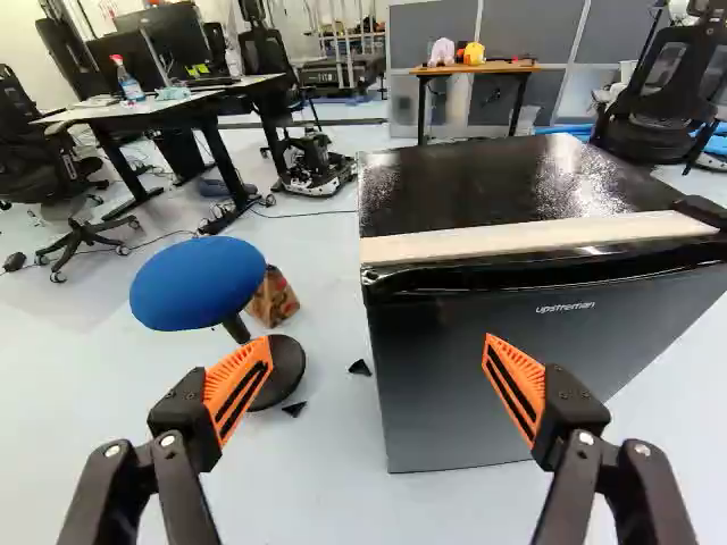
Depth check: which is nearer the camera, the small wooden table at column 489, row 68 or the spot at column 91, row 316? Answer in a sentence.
Looking at the small wooden table at column 489, row 68 and the spot at column 91, row 316, what sits nearer the lens is the spot at column 91, row 316.

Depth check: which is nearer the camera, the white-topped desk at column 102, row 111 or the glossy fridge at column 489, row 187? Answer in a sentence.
Looking at the white-topped desk at column 102, row 111 and the glossy fridge at column 489, row 187, what sits nearer the lens is the glossy fridge.

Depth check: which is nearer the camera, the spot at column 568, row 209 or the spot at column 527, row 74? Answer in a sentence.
Looking at the spot at column 568, row 209 and the spot at column 527, row 74, what sits nearer the lens is the spot at column 568, row 209.

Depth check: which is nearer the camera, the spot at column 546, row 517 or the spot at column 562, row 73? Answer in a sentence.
Looking at the spot at column 546, row 517 and the spot at column 562, row 73, what sits nearer the lens is the spot at column 546, row 517.

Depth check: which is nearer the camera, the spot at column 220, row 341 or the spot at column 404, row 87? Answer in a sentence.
Looking at the spot at column 220, row 341 and the spot at column 404, row 87, what sits nearer the lens is the spot at column 220, row 341.

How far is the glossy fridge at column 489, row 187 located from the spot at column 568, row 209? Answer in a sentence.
A straight line from the glossy fridge at column 489, row 187 to the spot at column 568, row 209 would be 0.11 m long.

